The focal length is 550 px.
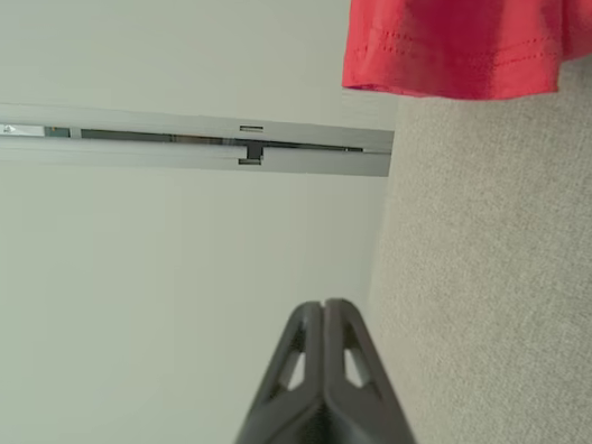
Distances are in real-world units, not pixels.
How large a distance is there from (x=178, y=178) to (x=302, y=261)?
24.4cm

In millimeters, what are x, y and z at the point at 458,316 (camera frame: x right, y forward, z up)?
(97, 327, -57)

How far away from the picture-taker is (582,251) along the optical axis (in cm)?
22.0

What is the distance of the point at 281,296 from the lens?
3.139 feet

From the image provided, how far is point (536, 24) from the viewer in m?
0.193

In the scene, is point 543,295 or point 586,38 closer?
point 586,38

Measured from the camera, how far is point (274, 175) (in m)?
0.889

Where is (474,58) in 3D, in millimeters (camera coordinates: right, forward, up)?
(67, 211, 61)

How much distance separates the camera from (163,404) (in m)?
1.019

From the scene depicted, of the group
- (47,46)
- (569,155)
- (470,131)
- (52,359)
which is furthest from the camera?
(52,359)

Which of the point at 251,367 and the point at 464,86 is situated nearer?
the point at 464,86

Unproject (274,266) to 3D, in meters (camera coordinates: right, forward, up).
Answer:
(-0.038, 0.940, -0.076)

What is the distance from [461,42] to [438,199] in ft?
0.585

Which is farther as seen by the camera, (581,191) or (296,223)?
(296,223)

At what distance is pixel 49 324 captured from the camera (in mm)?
934

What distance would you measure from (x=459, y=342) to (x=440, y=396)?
45 millimetres

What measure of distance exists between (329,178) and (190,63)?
27.1 centimetres

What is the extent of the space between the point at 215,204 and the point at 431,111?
1.796 ft

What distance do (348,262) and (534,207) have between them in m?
0.694

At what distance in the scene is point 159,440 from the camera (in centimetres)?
104.6

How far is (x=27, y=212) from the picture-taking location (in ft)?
2.825

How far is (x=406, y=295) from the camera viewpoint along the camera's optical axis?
0.430 m

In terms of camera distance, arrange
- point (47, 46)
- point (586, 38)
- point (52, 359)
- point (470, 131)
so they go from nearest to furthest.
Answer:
point (586, 38)
point (470, 131)
point (47, 46)
point (52, 359)
